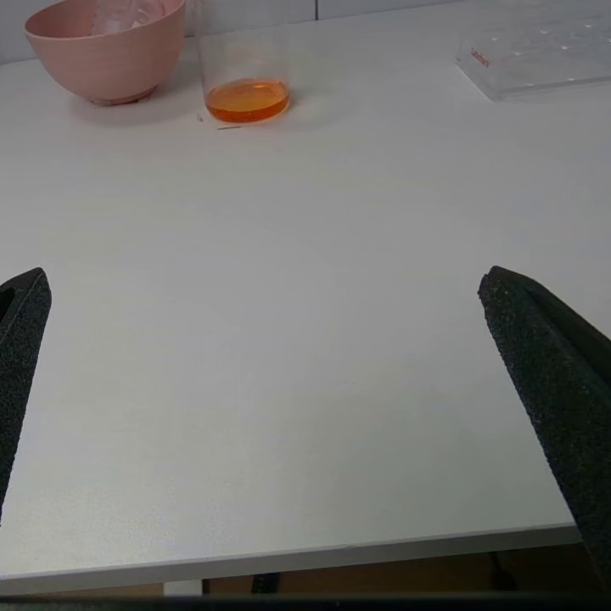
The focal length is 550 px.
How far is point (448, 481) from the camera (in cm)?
22.3
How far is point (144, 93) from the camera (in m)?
0.517
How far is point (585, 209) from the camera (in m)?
0.329
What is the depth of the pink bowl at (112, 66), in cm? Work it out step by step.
Physical span: about 12.6 cm
Edge pixels: (36, 52), (180, 52)
Span in the image = 180 - 36 = 144 px
Distance from the camera = focal length * physical span / span in the image = 550 * 12.6 / 144 = 48.1 cm
